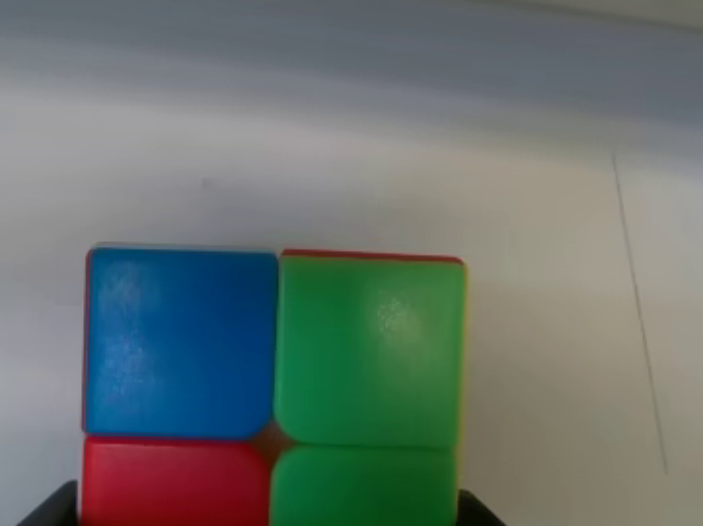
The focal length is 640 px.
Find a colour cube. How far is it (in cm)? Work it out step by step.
Position in the image: (275, 363)
Edge pixels: (87, 433), (455, 445)
Size in the image = sqrt((455 - 87)**2 + (445 - 433)**2) = 368 px
Real size ~ 4.5 cm
Depth = focal length * real size / size in the image = 640 * 4.5 / 368 = 7.8 cm
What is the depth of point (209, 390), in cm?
7.8
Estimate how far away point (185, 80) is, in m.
0.190
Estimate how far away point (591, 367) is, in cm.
16.8
